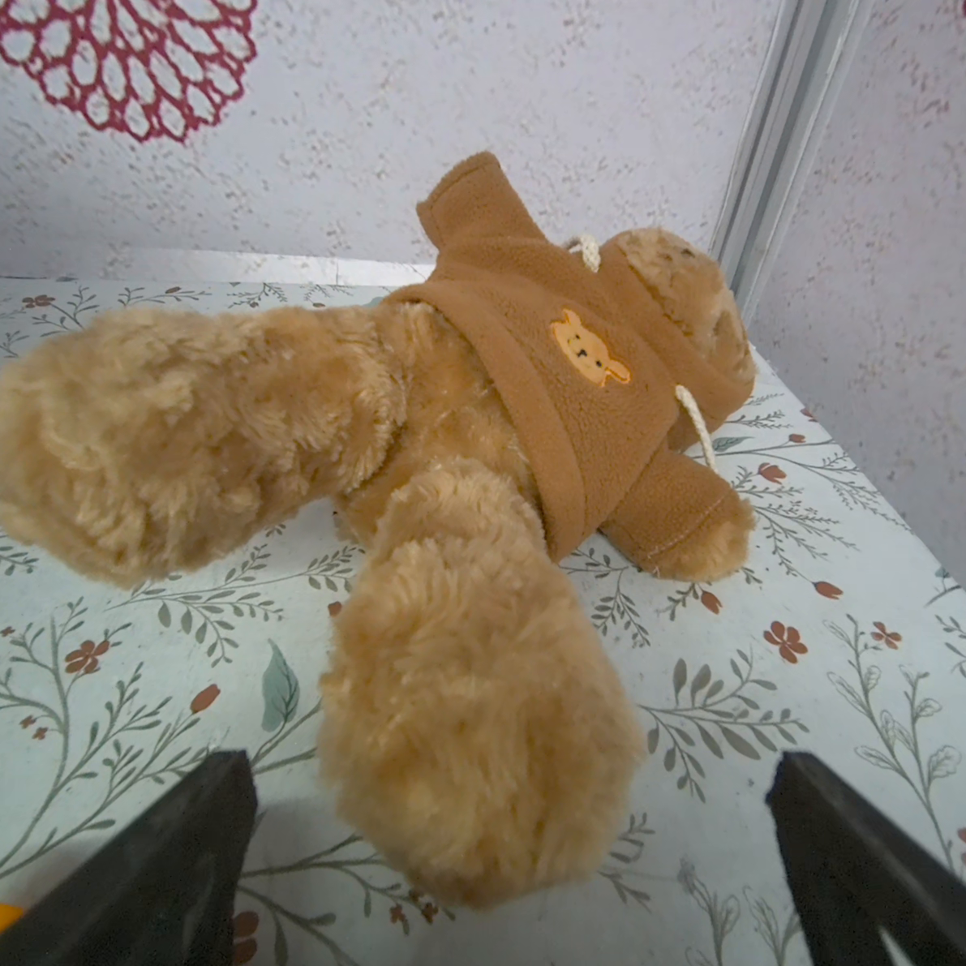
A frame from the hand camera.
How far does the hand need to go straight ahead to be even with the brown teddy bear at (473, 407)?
Estimated 12.0 centimeters.
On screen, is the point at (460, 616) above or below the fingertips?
The point at (460, 616) appears above the fingertips in the picture.
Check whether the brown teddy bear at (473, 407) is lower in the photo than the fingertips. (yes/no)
No.
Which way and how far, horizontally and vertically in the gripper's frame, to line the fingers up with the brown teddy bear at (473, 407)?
Move the gripper 1.6 centimeters left and 2.2 centimeters up.
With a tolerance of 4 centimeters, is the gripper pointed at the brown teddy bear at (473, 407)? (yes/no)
Yes
